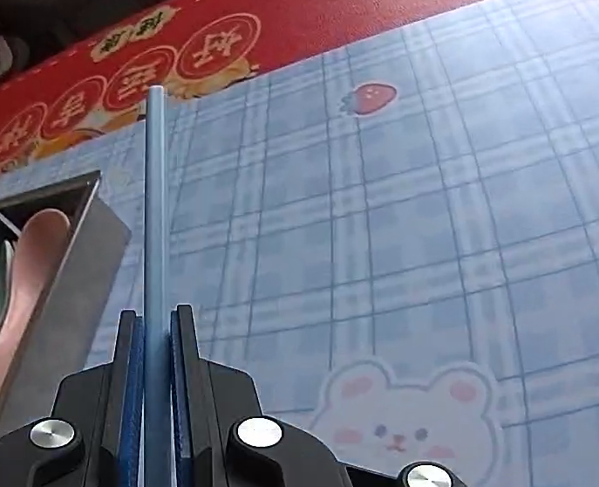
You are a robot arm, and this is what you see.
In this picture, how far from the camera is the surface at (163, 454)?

That's 11.1 centimeters.

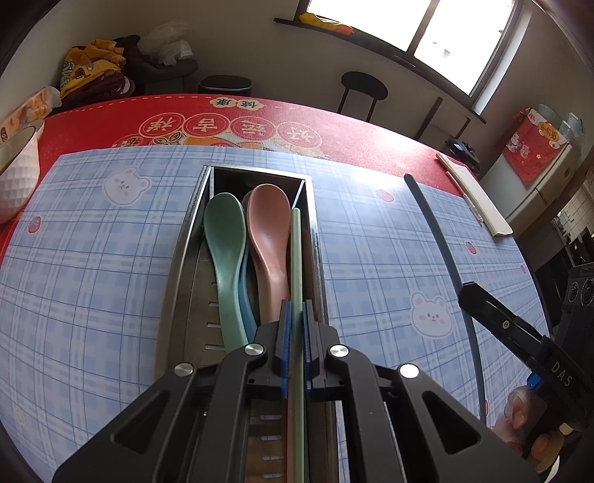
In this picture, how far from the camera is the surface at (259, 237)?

That's 16.6 centimeters.

